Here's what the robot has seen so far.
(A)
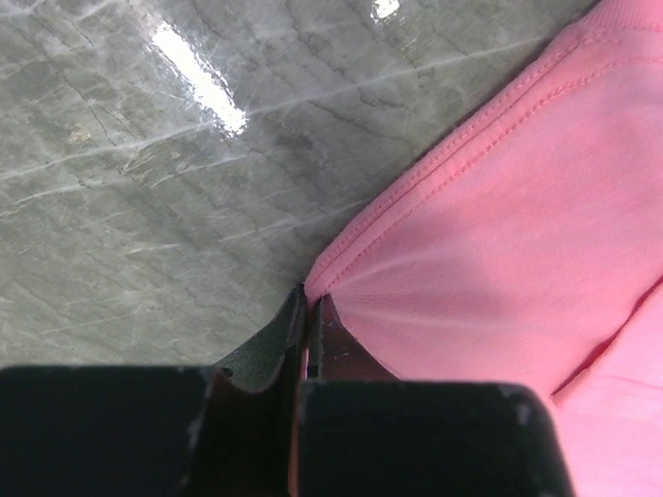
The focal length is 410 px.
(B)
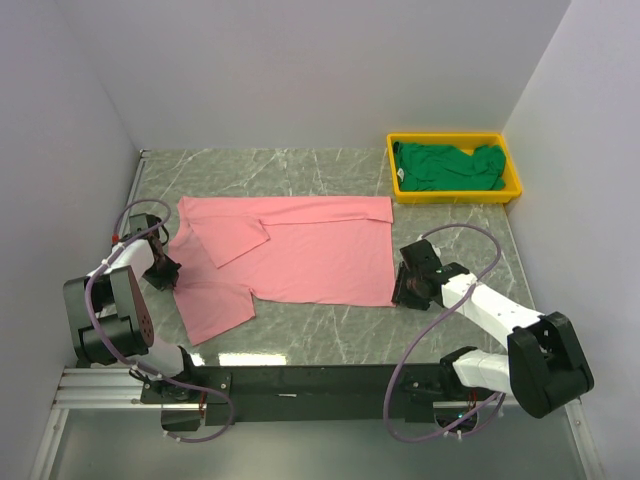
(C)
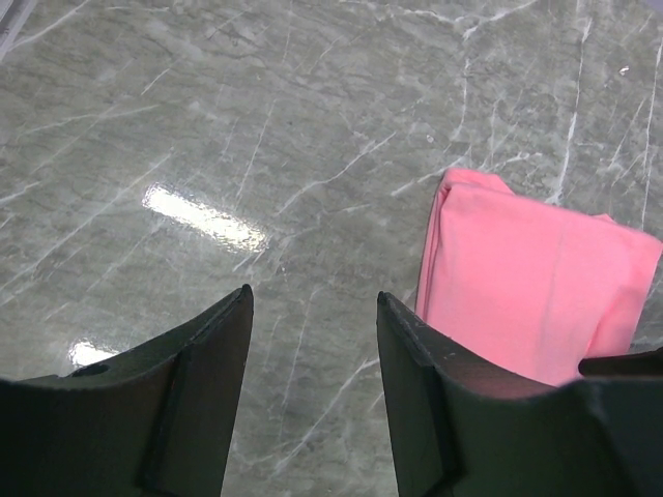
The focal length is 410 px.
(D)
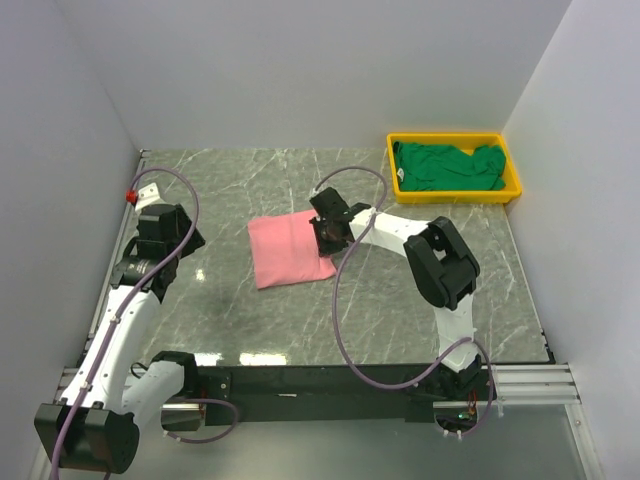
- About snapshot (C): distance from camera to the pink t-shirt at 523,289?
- 374mm
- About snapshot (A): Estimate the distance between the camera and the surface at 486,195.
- 131mm
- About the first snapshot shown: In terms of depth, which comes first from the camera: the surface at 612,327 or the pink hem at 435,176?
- The pink hem at 435,176
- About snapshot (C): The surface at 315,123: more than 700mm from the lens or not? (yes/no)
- No
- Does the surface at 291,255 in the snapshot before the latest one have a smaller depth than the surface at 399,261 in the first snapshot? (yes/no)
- No
